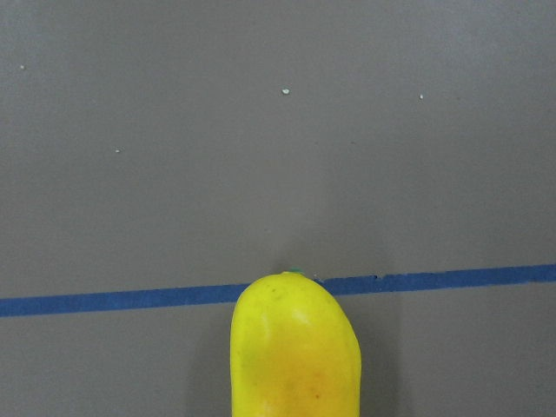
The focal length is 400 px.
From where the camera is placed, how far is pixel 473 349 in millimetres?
221

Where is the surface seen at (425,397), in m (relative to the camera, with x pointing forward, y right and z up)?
(0.219, 0.080, -0.102)

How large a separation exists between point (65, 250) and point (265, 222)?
0.113 meters

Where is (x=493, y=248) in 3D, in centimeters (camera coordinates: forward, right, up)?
(22.6, 12.1, -2.1)

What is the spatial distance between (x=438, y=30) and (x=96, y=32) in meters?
0.201

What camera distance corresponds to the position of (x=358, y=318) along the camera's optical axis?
223 millimetres

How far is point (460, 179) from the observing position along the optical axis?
0.230 m

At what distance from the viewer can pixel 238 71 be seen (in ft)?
0.771

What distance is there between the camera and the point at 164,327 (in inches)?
8.73

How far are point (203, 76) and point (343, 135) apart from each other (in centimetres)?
8.8

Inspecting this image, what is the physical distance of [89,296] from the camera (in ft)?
0.731

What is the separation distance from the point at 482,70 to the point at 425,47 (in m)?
0.036

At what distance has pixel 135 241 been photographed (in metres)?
0.226

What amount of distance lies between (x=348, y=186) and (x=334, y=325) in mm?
83

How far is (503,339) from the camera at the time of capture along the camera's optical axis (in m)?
0.222

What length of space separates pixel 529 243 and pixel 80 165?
258 millimetres

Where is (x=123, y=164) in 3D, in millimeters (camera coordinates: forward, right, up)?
(230, -88, 26)

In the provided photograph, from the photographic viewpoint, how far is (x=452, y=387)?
22.0cm
